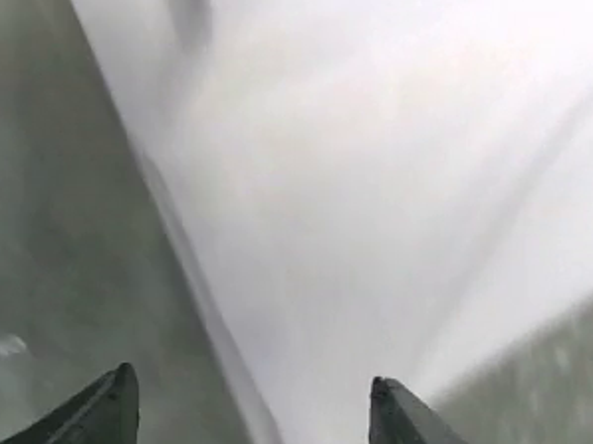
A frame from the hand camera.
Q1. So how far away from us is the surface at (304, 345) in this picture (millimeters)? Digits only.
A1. 244

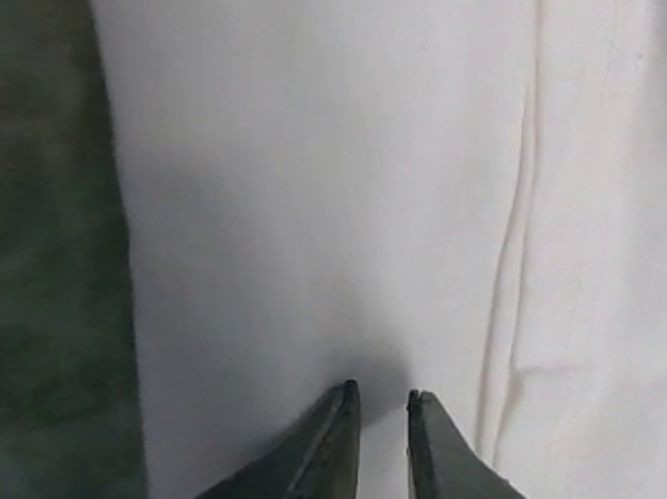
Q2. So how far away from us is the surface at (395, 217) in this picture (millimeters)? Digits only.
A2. 146

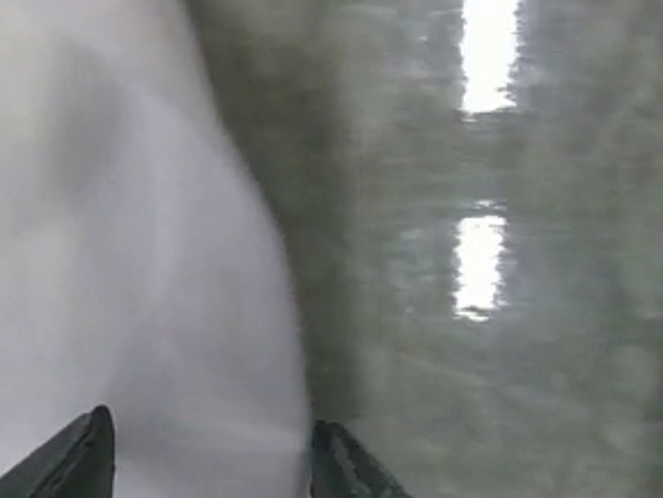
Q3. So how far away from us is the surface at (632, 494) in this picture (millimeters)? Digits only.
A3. 164

